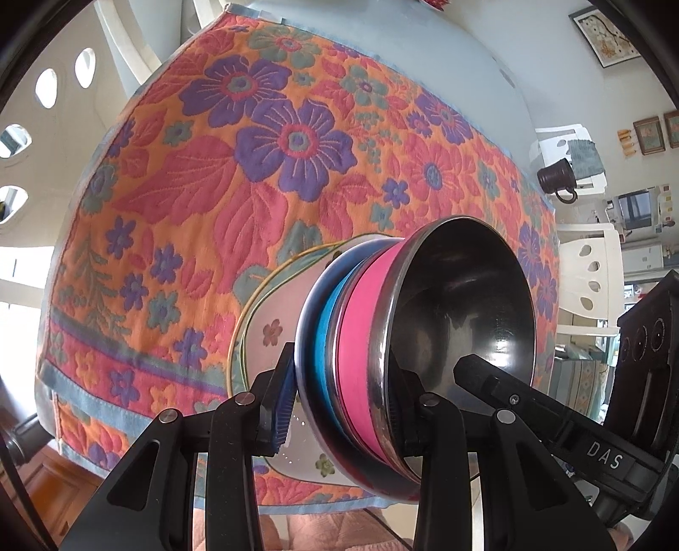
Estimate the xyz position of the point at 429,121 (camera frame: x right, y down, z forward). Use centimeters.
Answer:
(12.2, -21.3, 27.9)

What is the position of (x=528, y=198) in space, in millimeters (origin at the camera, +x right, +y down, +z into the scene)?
(359, -160, 373)

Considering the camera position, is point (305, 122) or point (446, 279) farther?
point (305, 122)

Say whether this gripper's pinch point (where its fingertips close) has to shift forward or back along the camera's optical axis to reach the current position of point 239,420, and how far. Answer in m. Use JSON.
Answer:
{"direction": "back", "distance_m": 0.065}

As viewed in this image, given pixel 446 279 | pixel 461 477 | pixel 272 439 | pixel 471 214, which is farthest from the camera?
pixel 471 214

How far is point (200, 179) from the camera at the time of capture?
0.563ft

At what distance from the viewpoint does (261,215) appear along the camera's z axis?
0.189 m

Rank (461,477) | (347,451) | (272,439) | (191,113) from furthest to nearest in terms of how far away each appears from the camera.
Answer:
(191,113), (347,451), (272,439), (461,477)

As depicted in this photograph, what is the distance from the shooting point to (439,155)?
0.901 ft

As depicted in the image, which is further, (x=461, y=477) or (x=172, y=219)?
(x=172, y=219)

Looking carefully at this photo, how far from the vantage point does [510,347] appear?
0.432 feet

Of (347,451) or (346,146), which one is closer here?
(347,451)

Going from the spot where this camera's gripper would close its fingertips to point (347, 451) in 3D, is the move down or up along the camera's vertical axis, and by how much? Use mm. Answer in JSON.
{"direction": "down", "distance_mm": 35}

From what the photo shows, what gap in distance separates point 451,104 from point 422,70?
0.076 m

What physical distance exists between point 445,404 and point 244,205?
0.599ft

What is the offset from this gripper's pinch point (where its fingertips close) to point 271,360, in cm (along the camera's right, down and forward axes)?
(-3.7, 1.0, 1.5)

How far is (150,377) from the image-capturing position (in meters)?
0.147

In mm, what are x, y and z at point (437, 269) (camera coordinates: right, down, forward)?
(54, -8, 133)

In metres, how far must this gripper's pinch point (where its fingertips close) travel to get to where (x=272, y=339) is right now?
0.040

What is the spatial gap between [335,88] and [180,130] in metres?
0.167

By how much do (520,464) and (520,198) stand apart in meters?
0.459

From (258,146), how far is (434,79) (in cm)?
34.4

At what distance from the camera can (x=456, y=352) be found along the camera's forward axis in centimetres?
14.5

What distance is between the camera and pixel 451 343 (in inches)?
5.72

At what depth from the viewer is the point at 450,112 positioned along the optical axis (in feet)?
0.998

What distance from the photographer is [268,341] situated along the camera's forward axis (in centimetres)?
14.5

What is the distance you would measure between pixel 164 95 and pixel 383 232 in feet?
0.823
